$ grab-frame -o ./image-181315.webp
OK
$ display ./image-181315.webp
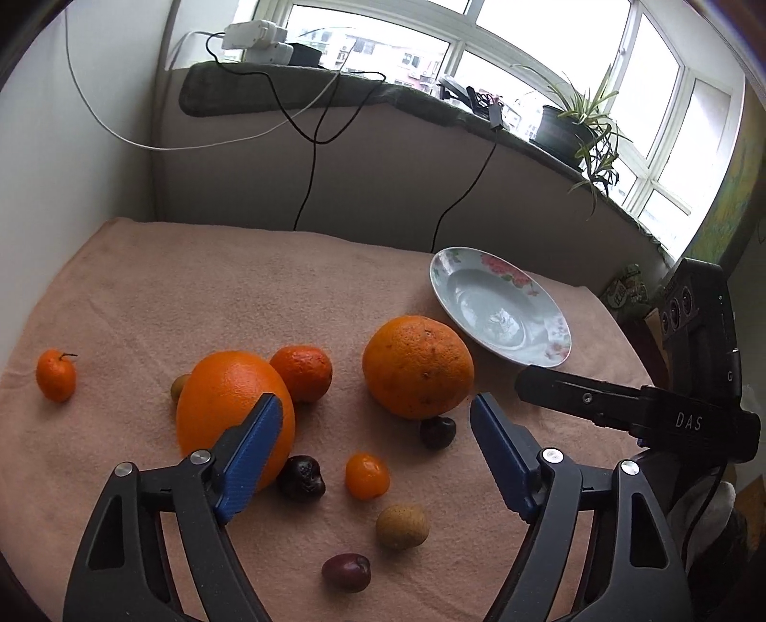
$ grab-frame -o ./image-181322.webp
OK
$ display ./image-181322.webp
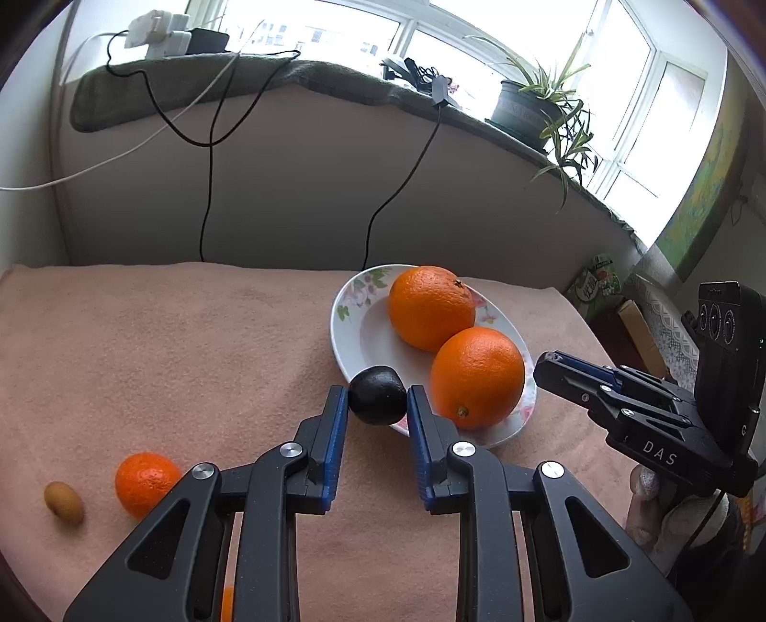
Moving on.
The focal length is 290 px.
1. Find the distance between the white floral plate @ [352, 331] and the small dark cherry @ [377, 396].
~10.4 cm
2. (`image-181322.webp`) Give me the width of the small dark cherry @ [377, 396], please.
~2.4 cm
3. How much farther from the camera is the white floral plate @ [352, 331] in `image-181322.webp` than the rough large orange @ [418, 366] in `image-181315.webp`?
4.4 cm
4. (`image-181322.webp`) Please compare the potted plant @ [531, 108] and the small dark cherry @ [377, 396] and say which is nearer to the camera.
The small dark cherry
